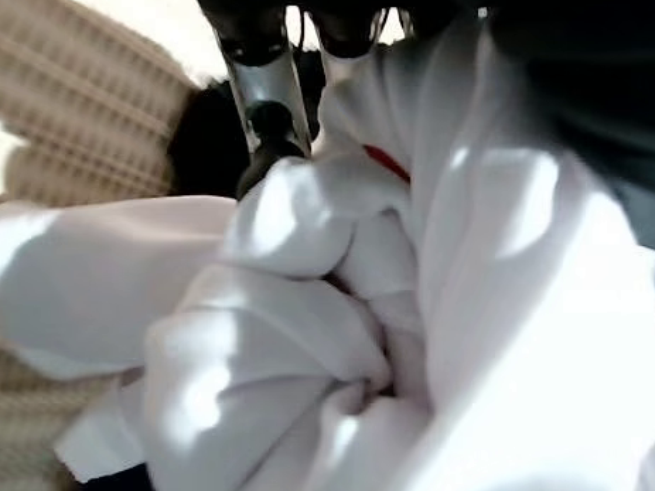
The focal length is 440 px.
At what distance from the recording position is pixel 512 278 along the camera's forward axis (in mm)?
64

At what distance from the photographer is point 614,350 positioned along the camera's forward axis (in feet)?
0.217

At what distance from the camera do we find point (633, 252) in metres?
0.068

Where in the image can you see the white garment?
(374, 372)

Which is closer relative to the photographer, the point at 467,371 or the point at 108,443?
the point at 467,371

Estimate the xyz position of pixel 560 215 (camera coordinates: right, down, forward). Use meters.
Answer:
(0.035, -0.005, 0.064)

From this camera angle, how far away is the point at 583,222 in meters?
0.064

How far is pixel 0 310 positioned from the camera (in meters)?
0.173

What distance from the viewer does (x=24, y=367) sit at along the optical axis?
0.211m

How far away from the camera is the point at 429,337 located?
0.076 meters

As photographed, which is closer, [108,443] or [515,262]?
[515,262]

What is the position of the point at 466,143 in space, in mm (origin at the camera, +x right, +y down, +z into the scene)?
(23, -17, 73)

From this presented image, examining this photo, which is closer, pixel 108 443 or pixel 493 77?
pixel 493 77

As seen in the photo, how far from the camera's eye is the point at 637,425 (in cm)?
6.9

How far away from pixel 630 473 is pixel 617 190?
49mm

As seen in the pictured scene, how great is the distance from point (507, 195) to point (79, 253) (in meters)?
0.148

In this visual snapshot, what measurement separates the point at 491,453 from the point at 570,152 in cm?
4.8

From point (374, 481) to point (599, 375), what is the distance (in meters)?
0.040
